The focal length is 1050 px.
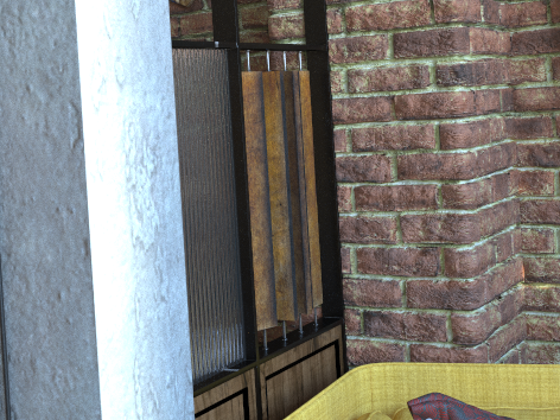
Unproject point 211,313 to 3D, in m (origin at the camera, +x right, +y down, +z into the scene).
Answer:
(-0.12, 0.18, 1.88)

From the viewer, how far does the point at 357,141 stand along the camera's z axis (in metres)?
2.27

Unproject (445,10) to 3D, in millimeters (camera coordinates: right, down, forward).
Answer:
(333, -407, 2148)

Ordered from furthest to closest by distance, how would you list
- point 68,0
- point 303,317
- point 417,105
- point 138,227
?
point 303,317, point 417,105, point 138,227, point 68,0

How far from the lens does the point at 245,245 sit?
1.97 m

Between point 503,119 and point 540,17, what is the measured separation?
9.9 inches

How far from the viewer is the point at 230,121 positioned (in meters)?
1.94

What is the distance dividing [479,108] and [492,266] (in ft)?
1.11

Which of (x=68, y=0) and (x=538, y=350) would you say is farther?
(x=538, y=350)

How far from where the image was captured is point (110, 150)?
1.22 metres

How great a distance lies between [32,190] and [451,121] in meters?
1.17

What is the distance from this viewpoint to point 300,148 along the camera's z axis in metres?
2.15

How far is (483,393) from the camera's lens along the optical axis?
218 cm

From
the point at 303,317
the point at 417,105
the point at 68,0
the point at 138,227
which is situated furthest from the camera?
the point at 303,317

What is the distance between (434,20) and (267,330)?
104cm

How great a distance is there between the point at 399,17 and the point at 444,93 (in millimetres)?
185

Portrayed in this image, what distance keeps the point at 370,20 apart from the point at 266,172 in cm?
43

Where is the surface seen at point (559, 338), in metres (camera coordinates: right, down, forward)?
(0.63, 0.29, 2.50)

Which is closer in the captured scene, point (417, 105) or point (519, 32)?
point (417, 105)

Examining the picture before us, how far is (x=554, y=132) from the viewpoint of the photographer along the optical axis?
245 centimetres

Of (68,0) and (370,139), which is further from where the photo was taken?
(370,139)

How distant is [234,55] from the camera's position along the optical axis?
6.33 ft

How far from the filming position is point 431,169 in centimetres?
221
